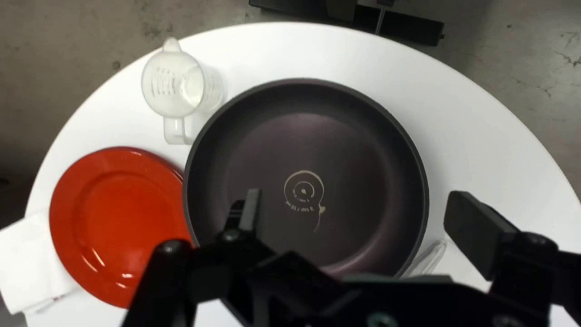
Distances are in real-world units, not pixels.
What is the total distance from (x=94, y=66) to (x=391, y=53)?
1319 mm

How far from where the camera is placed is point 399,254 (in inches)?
16.96

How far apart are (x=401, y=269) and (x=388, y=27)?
34.96 inches

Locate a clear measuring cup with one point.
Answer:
(172, 86)

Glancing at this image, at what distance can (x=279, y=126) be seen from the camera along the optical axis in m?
0.465

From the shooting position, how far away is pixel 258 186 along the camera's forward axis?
487mm

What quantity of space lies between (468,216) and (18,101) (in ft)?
5.922

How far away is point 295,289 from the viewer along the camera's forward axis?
8.4 centimetres

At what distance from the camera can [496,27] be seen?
1.098 m

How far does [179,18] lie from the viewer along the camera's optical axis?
4.134 feet

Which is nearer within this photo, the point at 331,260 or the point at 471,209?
the point at 471,209

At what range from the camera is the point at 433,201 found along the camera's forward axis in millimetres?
453

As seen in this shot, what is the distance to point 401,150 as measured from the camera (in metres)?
0.404

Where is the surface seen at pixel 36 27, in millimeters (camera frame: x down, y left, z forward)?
(-558, 1032, 1352)

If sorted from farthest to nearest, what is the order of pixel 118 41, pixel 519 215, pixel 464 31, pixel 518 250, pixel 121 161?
pixel 118 41 → pixel 464 31 → pixel 121 161 → pixel 519 215 → pixel 518 250

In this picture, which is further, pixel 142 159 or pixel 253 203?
pixel 142 159

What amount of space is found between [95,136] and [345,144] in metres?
0.390

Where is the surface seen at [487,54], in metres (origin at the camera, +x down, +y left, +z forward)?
(-0.371, -0.658, 1.117)

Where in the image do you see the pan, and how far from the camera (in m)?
(304, 150), 0.466 m
